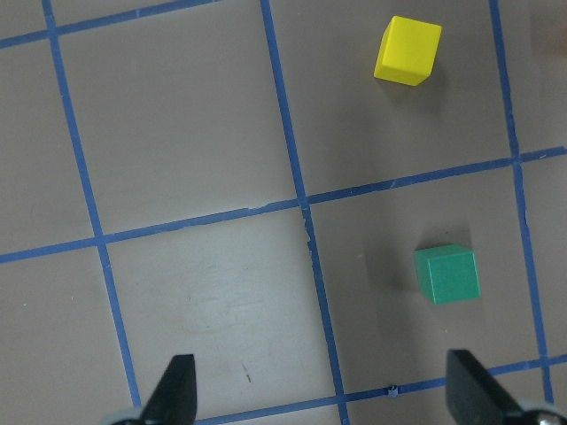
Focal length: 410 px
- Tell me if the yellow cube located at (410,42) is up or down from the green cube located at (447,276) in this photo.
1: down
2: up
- 2: up
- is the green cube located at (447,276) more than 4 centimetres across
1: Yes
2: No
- 1: Yes
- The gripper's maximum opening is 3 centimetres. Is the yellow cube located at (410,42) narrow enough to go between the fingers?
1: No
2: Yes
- 1: No
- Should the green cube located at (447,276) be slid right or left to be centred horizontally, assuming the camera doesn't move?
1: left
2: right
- 1: left
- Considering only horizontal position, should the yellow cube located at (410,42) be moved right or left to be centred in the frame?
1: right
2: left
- 2: left
